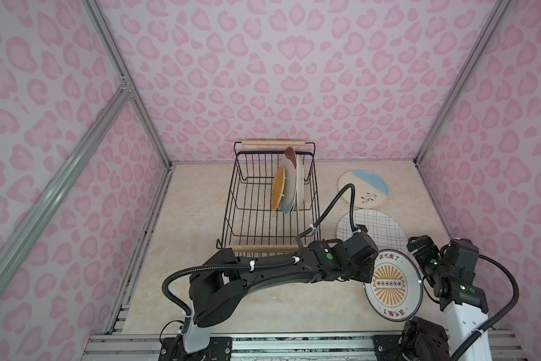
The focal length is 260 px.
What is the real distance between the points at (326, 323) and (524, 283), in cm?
57.1
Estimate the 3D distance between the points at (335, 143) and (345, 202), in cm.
28.6
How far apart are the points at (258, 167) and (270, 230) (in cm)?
27.0
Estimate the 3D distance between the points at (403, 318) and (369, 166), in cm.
67.0
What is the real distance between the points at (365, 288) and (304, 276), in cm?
30.5
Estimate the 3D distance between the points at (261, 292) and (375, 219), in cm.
50.8
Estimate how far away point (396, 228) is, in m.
0.995
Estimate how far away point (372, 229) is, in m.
0.994
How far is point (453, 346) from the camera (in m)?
0.502
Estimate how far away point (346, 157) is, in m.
1.258
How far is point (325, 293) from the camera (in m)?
0.856
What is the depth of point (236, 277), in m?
0.474
